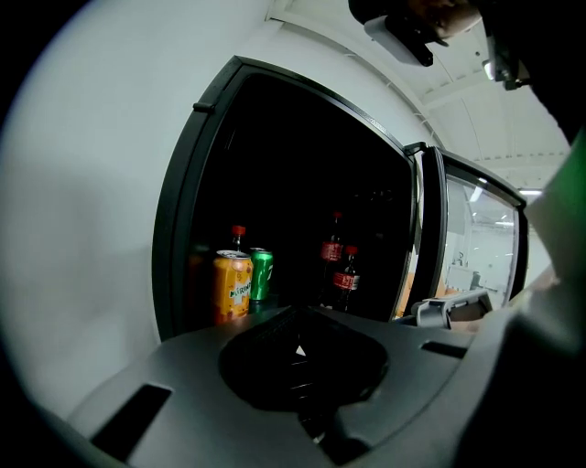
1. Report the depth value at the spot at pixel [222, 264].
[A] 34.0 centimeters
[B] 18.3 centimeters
B
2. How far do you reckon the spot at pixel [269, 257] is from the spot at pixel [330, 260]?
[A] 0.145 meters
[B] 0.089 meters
A
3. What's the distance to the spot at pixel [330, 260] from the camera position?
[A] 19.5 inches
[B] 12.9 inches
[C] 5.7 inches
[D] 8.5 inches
B
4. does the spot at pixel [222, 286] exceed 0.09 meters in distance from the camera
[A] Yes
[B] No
A
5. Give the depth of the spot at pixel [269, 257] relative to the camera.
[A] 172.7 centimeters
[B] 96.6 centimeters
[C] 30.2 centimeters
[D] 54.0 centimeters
C
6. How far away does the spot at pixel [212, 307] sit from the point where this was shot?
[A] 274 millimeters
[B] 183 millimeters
B
